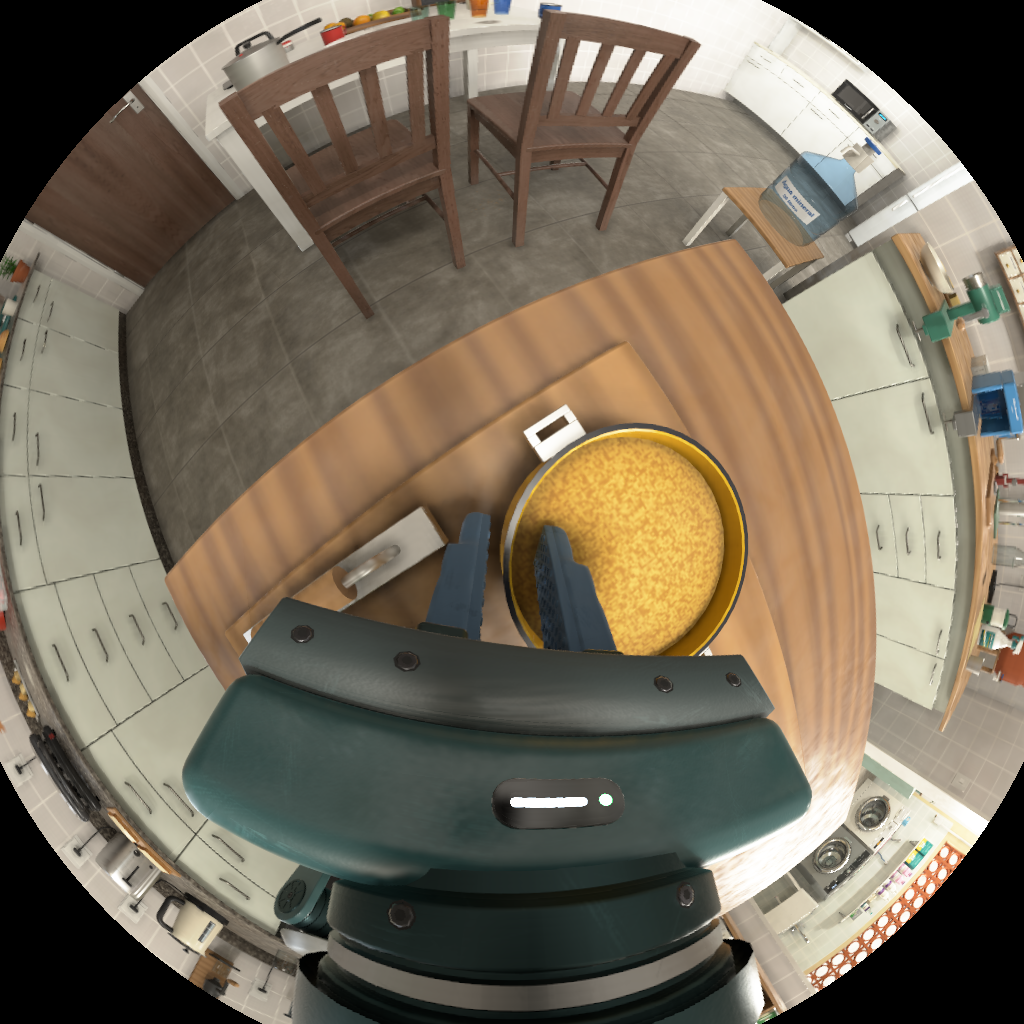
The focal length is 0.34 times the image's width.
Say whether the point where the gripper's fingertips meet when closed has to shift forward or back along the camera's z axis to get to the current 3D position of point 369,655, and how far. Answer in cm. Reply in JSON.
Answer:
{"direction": "back", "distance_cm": 9.9}

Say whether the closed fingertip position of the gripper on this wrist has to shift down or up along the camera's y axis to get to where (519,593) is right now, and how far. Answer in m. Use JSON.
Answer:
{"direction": "down", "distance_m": 0.027}

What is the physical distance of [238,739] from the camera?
0.098 feet

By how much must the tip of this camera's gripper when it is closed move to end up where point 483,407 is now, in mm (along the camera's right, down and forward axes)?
(-18, -75, 47)

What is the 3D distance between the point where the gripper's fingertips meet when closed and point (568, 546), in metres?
0.028

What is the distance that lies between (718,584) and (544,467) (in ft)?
0.400

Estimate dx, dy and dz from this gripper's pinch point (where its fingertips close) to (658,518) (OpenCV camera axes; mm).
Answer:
(73, -9, 10)

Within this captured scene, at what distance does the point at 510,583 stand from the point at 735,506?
0.393ft

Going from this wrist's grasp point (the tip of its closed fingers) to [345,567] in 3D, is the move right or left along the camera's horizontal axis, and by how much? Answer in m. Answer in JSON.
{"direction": "left", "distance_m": 0.093}

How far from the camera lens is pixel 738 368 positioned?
0.686 ft

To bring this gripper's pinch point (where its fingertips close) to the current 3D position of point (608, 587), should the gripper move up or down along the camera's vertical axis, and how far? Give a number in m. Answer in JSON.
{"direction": "down", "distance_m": 0.025}

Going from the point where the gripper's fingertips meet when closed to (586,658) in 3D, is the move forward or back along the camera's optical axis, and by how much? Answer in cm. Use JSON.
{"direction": "back", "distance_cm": 8.8}

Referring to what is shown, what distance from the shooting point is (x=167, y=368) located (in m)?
0.932

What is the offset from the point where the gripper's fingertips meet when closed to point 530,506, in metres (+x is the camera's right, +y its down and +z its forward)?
(0.008, -0.015, 0.007)

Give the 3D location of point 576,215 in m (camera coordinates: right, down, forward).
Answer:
(0.265, -1.217, 1.022)

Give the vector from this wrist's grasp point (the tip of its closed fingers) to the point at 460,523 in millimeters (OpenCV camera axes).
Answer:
(-29, -6, 40)

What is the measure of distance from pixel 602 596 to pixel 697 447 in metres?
0.086

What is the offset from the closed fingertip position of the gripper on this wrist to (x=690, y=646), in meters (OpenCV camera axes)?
(0.095, 0.060, 0.005)

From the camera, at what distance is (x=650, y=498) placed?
16.2 cm

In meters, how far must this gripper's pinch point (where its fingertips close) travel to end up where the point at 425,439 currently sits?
0.089
